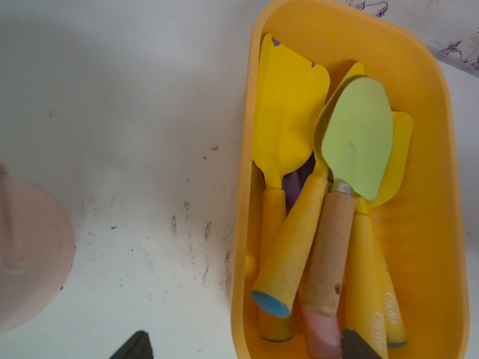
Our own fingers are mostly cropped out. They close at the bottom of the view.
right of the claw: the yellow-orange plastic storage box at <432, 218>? yes
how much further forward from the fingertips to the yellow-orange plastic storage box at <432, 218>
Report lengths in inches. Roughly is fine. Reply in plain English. Moving straight along its axis, the tool tip reaches the level of the yellow-orange plastic storage box at <432, 218> after 4in.
